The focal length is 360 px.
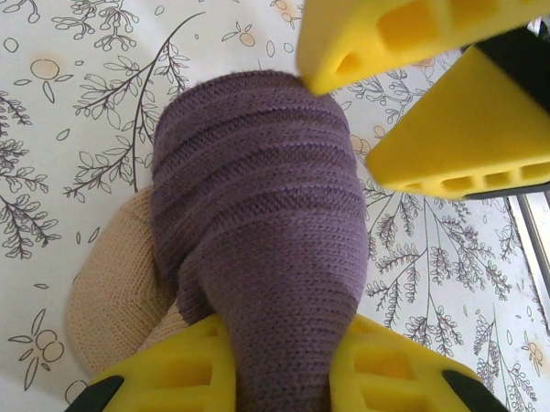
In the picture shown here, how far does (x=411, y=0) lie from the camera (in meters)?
0.065

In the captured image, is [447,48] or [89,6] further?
[89,6]

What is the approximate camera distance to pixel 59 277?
0.104 meters

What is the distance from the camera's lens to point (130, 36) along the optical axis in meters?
0.147

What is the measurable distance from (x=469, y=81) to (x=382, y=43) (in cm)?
7.3

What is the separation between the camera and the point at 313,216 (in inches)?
2.92

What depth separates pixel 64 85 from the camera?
12.7cm

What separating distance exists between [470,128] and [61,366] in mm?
146

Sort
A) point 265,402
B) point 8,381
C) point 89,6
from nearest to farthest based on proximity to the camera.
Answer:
point 265,402, point 8,381, point 89,6

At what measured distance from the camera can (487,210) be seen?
19.7 centimetres

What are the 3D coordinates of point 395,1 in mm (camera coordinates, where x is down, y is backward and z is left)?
(-38, -64, -22)

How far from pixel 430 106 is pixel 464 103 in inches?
0.46

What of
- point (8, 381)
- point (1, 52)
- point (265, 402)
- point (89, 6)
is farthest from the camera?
point (89, 6)

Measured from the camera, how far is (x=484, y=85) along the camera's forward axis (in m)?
0.123

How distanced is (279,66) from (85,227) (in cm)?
11.7

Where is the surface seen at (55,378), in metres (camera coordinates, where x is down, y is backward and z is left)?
(0.046, -0.094, 0.059)

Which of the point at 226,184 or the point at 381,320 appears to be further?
the point at 381,320

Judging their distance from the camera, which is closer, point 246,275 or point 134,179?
point 246,275

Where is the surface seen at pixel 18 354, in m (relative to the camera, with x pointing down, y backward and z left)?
(0.039, -0.093, 0.068)

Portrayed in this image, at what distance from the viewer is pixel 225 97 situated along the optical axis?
83 millimetres

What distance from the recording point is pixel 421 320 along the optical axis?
0.491ft

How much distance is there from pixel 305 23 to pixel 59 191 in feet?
0.296

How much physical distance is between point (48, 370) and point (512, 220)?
8.92 inches
